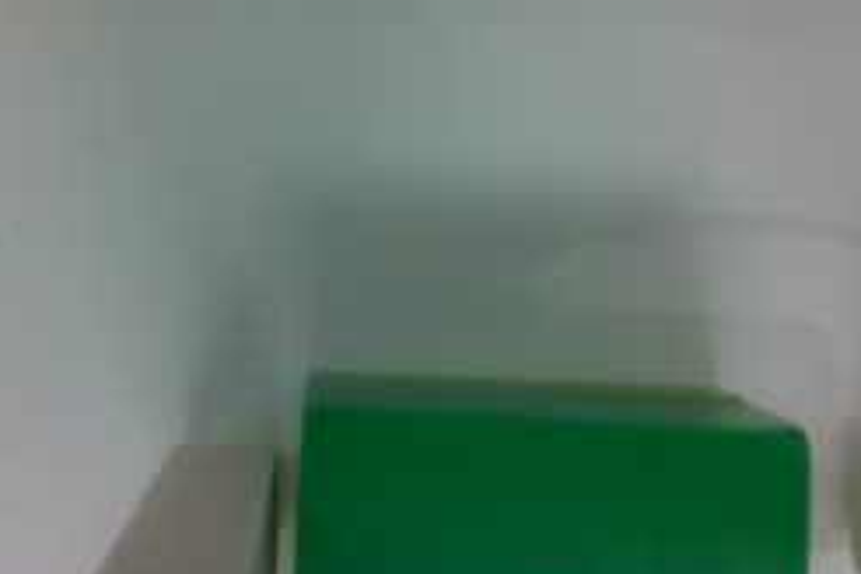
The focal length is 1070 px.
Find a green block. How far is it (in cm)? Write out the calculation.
Position in the image: (460, 495)
Endpoints: (302, 492), (806, 509)
Size in the image = √((806 − 302)² + (509 − 492)²) = 504 px
Physical size ≈ 5.7 cm
Distance from the camera = focal length × physical size / size in the image = 1070 × 5.7 / 504 = 12.1 cm
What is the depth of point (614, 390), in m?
0.153
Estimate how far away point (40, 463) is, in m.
0.152
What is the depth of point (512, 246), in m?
0.154
